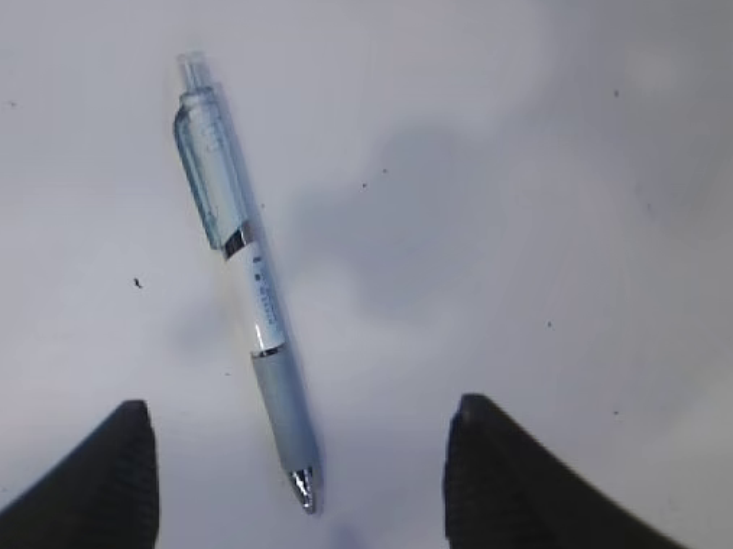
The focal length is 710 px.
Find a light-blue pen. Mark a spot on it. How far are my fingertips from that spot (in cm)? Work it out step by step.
Where the fingertips would meet: at (297, 417), depth: about 12.1 cm
Light-blue pen: at (243, 262), depth: about 22.4 cm
Ahead = object depth - fingertip depth = 22.4 - 12.1 = 10.3 cm
Right of the fingertips: about -1.8 cm
Down from the fingertips: about -2.8 cm
Straight-line distance = sqrt(ahead^2 + right^2 + down^2) = sqrt(10.3^2 + (-1.8)^2 + (-2.8)^2) = 10.8 cm
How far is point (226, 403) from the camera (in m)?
0.23
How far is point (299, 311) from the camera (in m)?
0.23
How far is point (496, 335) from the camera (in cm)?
23.5
